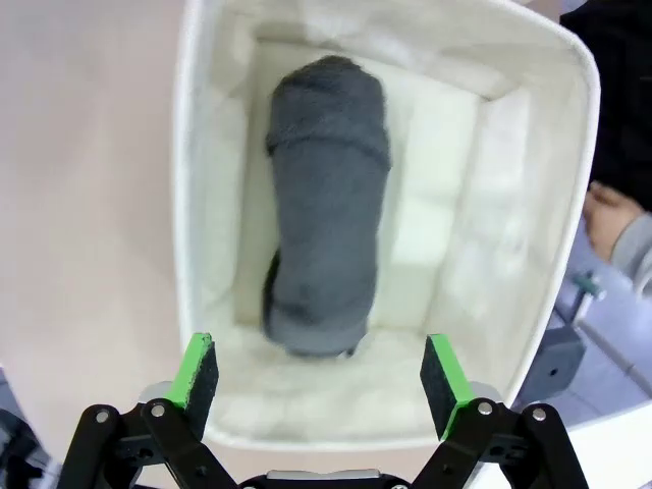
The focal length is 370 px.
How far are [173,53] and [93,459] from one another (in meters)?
0.264

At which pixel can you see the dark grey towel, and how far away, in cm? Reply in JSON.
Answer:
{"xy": [326, 234], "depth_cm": 22.4}

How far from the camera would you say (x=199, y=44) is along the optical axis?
5.42 inches

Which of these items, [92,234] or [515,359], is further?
[92,234]

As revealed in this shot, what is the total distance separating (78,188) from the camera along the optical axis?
0.261 metres

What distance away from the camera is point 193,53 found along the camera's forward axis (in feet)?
0.444

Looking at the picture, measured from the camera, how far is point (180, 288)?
175 millimetres

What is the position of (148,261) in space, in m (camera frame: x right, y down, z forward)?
(-0.154, 0.008, 0.292)

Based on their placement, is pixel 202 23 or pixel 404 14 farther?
pixel 404 14

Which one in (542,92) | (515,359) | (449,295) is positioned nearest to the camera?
(542,92)

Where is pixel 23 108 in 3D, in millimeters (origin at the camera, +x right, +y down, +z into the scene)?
(-265, -125, 224)

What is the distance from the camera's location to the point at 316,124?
0.672ft

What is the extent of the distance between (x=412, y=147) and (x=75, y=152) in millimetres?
277

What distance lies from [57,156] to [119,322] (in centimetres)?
16.5

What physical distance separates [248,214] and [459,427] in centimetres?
23.2

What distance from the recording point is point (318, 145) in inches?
8.20

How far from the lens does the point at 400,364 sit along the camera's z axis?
11.67 inches

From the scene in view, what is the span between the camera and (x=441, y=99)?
264 mm
